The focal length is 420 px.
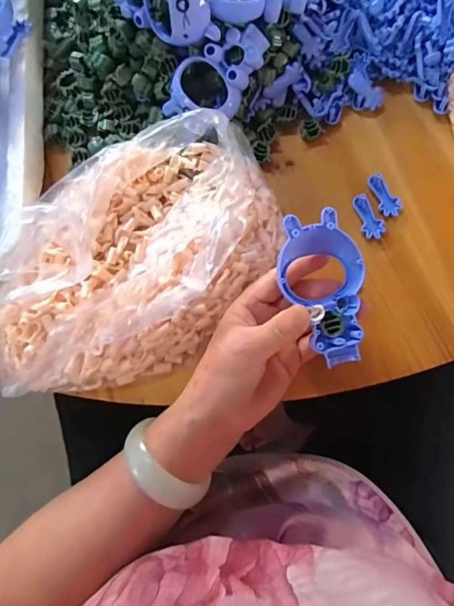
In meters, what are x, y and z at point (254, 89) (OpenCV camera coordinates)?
(0.025, -0.188, 0.347)

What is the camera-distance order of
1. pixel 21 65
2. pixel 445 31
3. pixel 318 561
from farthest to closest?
1. pixel 21 65
2. pixel 445 31
3. pixel 318 561

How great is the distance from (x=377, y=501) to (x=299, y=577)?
0.191m

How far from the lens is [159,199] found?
1.205 feet

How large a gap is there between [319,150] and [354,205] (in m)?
0.064

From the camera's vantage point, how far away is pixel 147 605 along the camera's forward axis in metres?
0.261

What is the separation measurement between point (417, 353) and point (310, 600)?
0.581 feet

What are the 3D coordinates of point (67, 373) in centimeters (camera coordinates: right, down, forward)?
(-11.7, 5.0, 34.1)

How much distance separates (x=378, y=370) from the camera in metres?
0.330

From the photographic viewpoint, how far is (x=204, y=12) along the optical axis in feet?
1.005

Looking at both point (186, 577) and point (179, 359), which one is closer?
point (186, 577)

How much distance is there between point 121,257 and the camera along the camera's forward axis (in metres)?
0.353

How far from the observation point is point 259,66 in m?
0.329

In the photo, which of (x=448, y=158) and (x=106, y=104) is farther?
(x=106, y=104)

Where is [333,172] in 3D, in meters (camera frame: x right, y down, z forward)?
(0.096, -0.118, 0.358)

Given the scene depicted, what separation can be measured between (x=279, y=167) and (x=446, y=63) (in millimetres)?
175

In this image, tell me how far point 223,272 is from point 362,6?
266mm

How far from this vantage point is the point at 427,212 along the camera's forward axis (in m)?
0.343

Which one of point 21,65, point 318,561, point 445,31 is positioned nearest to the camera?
point 318,561

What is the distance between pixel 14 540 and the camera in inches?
13.40

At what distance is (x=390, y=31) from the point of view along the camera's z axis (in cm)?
33.2

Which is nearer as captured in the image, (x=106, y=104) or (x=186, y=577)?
(x=186, y=577)

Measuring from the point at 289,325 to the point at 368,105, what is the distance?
0.751 feet
